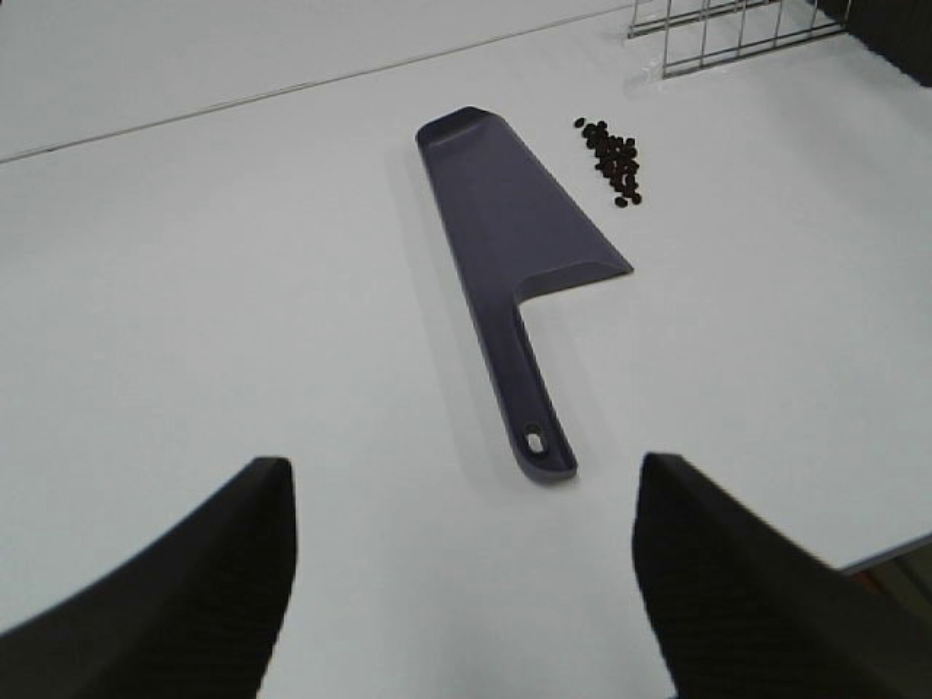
In the photo, the dustpan at (x=513, y=248) is found to the right of the gripper.
Counting only the direction the gripper points, the dustpan at (x=513, y=248) is ahead of the jaw tips by 40.2 cm.
